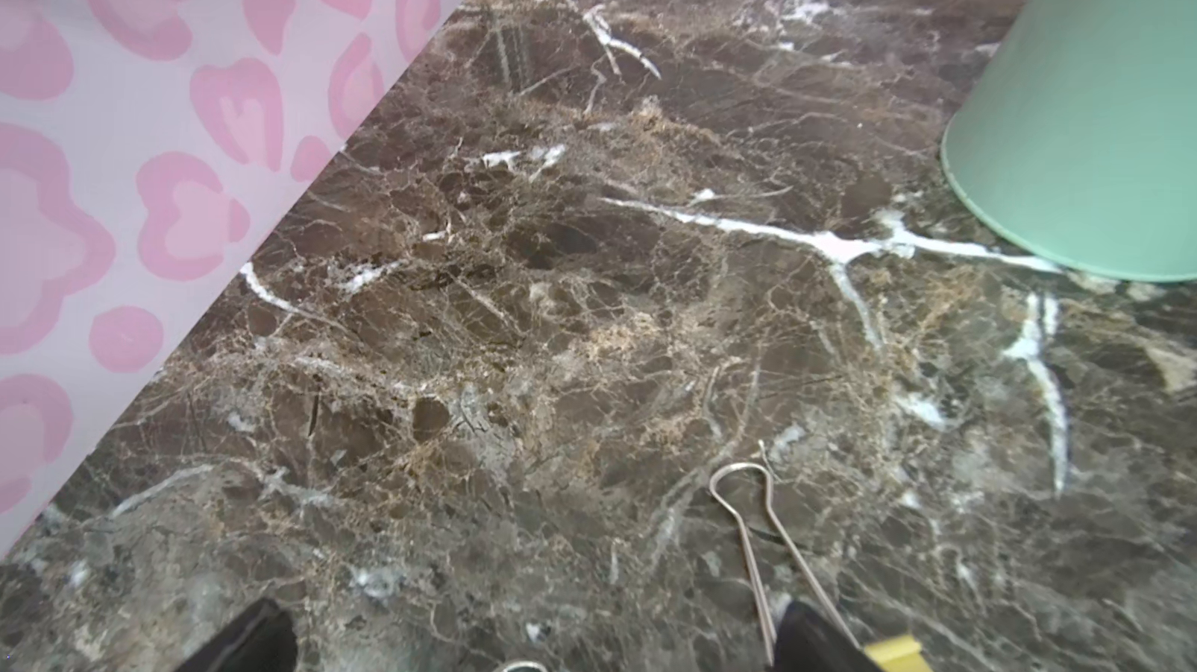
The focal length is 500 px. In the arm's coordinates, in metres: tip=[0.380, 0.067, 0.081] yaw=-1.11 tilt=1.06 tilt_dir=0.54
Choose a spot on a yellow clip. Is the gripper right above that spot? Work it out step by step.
Yellow clip: pixel (899, 658)
Where the gripper would land: (558, 652)
Error right in the image ~ 0.090 m
Error up in the image ~ -0.003 m
Image right, in the arm's axes = (cos(yaw), sin(yaw)) = (cos(-1.11), sin(-1.11)) = (0.445, -0.896)
Image up, in the arm's axes = (-sin(yaw), cos(yaw)) = (0.896, 0.445)
Move = error right * image right + error up * image up = 0.090 * (0.445, -0.896) + (-0.003) * (0.896, 0.445) = (0.037, -0.082) m
Goal = tip + move = (0.380, 0.067) + (0.037, -0.082) = (0.417, -0.015) m
Length of the move = sqrt(0.037**2 + (-0.082)**2) = 0.090 m
Lined up (within 0.02 m)? 0.090 >= 0.02, so no
